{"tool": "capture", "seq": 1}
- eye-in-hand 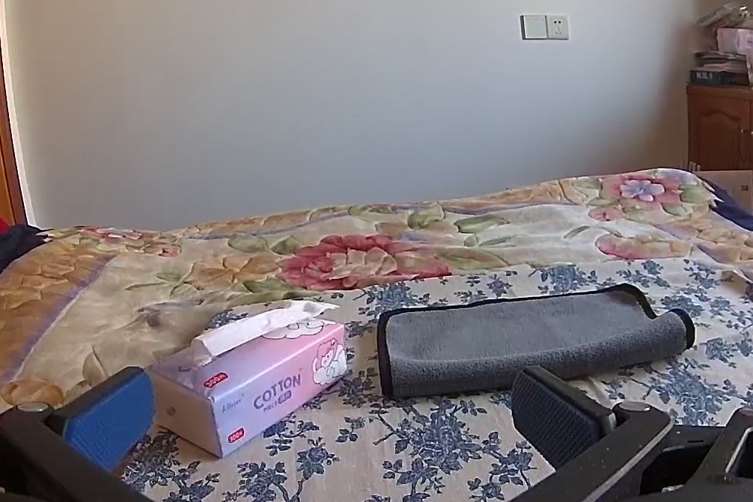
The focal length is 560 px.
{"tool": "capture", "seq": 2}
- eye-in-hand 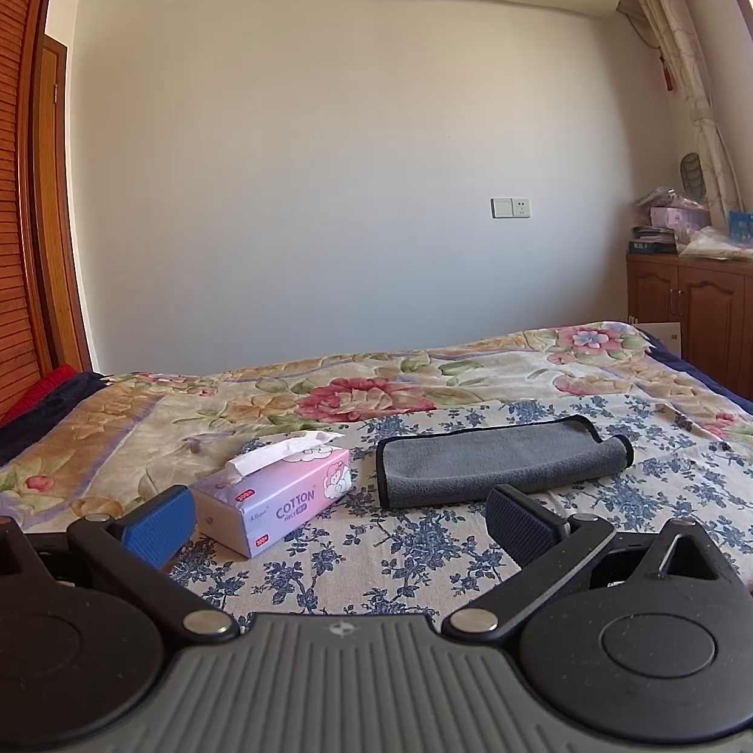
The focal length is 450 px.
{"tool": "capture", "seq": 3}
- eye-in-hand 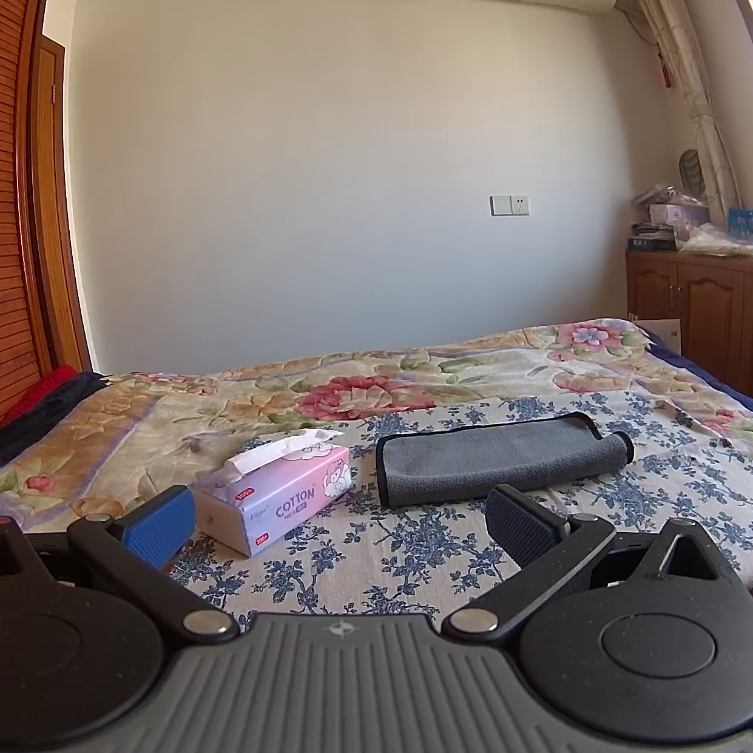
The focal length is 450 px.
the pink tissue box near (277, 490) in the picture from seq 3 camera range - 41.0cm
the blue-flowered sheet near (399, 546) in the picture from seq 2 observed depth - 39.2cm
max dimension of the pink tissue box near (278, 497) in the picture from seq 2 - 17.1cm
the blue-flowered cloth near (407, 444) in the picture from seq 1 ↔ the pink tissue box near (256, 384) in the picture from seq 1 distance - 12.1cm
